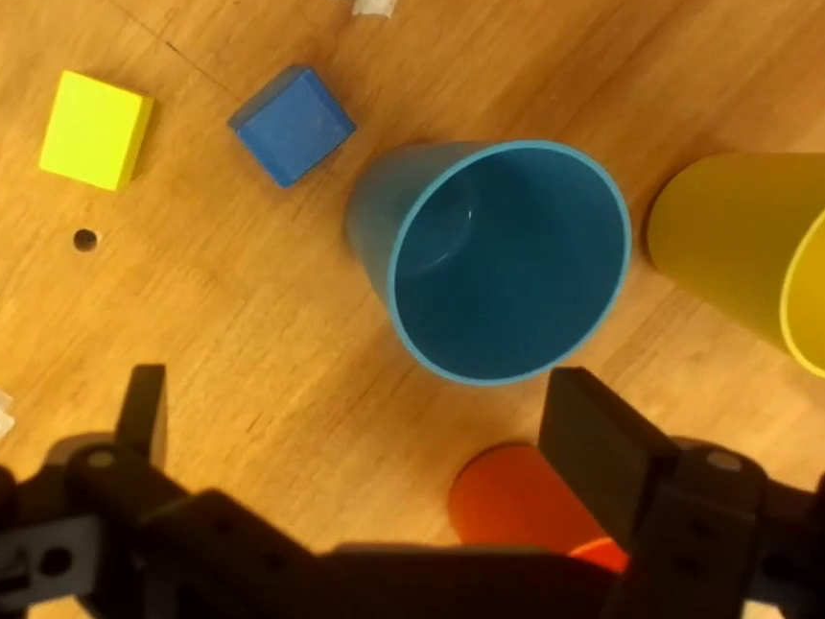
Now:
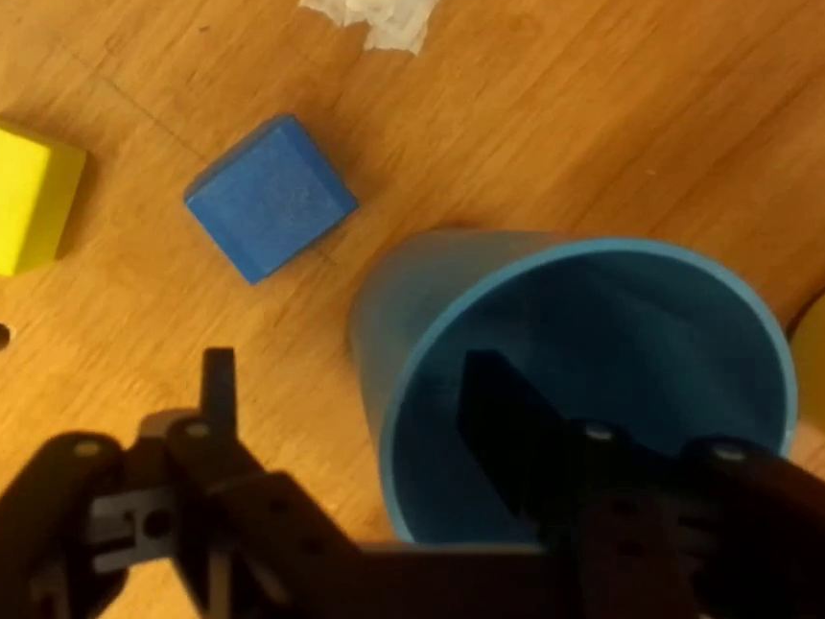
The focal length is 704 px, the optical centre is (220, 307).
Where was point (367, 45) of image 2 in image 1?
[354, 11]
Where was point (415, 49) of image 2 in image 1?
[388, 13]
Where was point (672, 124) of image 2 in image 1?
[567, 61]
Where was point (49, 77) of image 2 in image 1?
[124, 42]
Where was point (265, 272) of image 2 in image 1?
[293, 179]
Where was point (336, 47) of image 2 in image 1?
[332, 13]
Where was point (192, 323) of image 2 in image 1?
[231, 223]
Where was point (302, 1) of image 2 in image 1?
out of view
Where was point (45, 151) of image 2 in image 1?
[139, 98]
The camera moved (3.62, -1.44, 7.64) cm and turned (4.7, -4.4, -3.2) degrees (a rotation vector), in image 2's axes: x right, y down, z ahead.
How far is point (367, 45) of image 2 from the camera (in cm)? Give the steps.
Same point in image 1: (354, 11)
Lens distortion: small
With the camera's turn undone = (354, 11) rotated by (-4.7, 4.4, 3.2) degrees = (421, 81)
Shift in x = 421 - 367 = 54 px
Pixels from centre = 421 - 220 = 201 px
Depth = (focal length * move right - pixels from centre * move ahead) / shift = (704 * 3.62 - 201 * 7.64) / 54 = (2548.48 - 1535.64) / 54 = 1012.84 / 54 = 18.8 cm
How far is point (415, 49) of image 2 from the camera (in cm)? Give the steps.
Same point in image 1: (388, 13)
Lens distortion: small
With the camera's turn undone = (388, 13) rotated by (-4.7, 4.4, 3.2) degrees = (455, 84)
Shift in x = 455 - 415 = 40 px
Pixels from centre = 455 - 220 = 235 px
Depth = (focal length * move right - pixels from centre * move ahead) / shift = (704 * 3.62 - 235 * 7.64) / 40 = (2548.48 - 1795.4) / 40 = 753.08 / 40 = 18.8 cm
